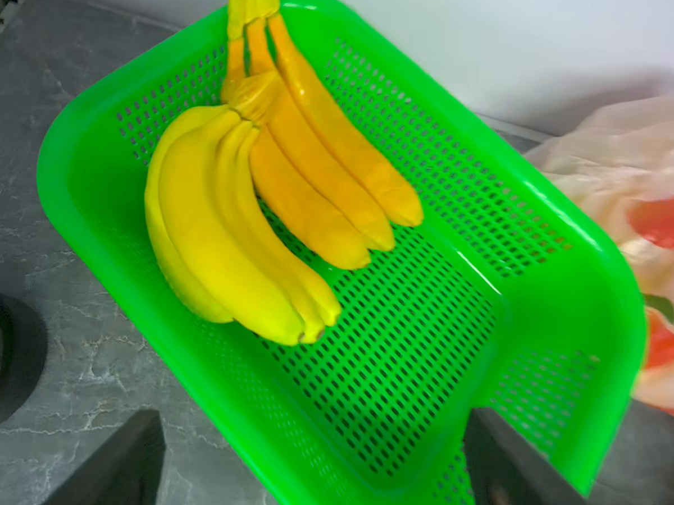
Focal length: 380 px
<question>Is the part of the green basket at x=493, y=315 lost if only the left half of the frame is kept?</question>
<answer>yes</answer>
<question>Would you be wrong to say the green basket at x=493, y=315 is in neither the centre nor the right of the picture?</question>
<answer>yes</answer>
